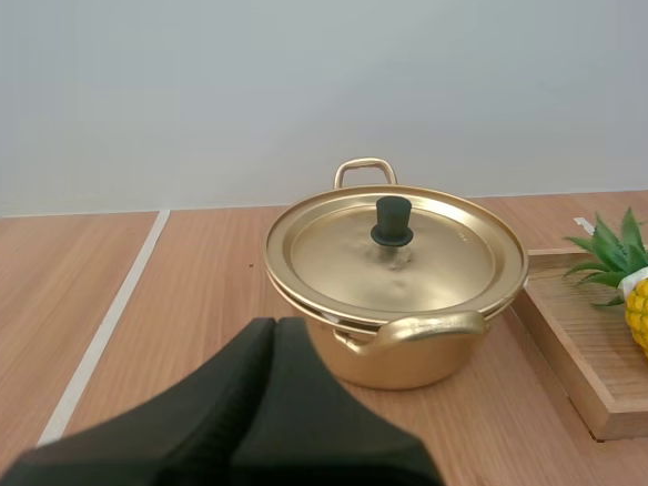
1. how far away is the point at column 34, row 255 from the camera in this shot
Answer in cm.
around 41.9 centimetres
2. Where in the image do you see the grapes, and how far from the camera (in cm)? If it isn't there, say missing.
missing
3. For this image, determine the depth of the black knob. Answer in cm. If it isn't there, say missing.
around 27.4 centimetres
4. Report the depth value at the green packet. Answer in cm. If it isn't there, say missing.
missing
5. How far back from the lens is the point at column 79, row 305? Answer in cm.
around 35.4 centimetres
